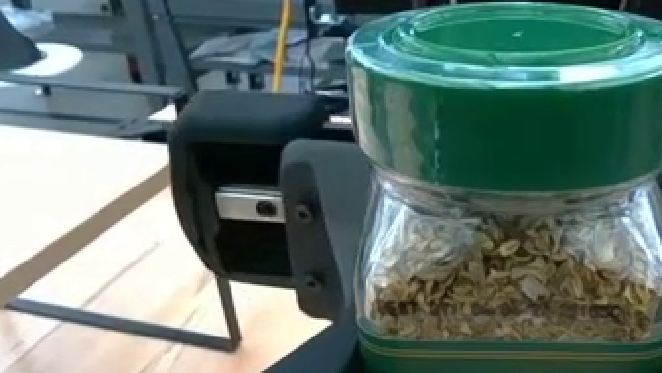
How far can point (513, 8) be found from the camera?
9.0cm

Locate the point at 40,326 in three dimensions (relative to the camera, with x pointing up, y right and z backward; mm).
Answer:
(-101, -203, -492)

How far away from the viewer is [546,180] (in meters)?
0.065

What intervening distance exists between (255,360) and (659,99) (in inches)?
15.67

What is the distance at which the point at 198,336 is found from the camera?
460 mm

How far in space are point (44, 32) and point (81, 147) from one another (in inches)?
112.93

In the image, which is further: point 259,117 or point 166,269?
point 166,269

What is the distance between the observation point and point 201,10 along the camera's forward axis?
252.6cm

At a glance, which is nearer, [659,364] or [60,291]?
[659,364]

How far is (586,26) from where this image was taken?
8.3 centimetres

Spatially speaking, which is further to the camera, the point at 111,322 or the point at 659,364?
the point at 111,322

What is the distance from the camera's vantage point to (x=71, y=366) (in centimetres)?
44.7

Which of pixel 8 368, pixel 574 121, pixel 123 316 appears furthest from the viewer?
pixel 123 316

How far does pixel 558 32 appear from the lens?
0.278 ft

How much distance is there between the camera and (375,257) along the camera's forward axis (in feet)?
0.266

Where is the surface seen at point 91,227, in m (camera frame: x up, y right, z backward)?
(-0.020, -0.108, -0.318)

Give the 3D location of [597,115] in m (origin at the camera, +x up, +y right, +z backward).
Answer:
(0.007, 0.027, -0.062)

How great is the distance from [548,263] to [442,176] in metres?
0.016

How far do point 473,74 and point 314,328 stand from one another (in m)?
0.407

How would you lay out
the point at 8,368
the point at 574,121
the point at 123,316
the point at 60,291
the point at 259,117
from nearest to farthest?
the point at 574,121 → the point at 259,117 → the point at 8,368 → the point at 123,316 → the point at 60,291

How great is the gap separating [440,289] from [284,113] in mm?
105

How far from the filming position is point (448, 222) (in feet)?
0.243

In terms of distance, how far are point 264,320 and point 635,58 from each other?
0.427 m
